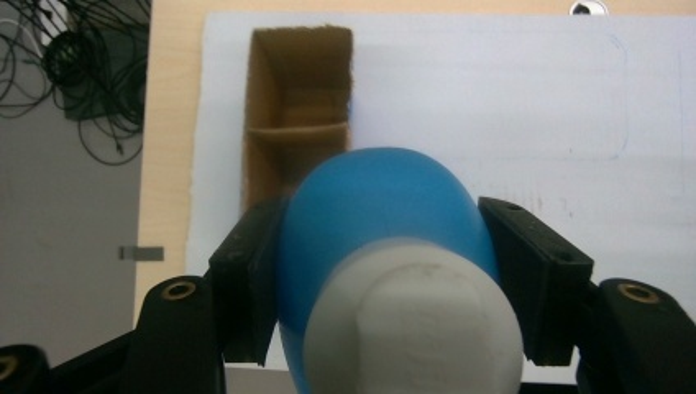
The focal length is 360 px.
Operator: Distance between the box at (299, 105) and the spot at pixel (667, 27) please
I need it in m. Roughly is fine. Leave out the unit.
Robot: 0.52
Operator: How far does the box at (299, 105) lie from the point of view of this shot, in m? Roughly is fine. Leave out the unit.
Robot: 0.49
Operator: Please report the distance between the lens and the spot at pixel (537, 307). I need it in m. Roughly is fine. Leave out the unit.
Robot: 0.08
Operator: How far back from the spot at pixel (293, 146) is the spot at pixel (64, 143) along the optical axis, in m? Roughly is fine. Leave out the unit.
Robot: 0.81
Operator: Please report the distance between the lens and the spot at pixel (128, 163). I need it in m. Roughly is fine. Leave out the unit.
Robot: 1.23
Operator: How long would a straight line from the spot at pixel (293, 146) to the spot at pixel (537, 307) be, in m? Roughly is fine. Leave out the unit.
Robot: 0.39
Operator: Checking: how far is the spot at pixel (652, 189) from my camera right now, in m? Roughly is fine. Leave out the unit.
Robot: 0.47
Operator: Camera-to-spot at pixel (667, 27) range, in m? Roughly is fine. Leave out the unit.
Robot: 0.49
